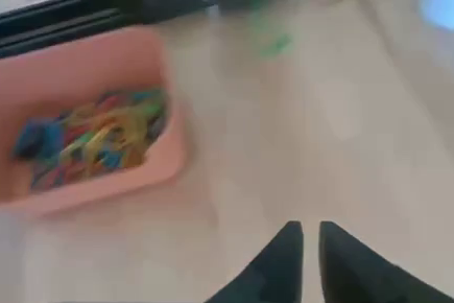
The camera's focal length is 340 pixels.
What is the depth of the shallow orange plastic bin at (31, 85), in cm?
32.5
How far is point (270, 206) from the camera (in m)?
0.32
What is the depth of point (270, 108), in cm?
37.0
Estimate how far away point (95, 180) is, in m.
0.29
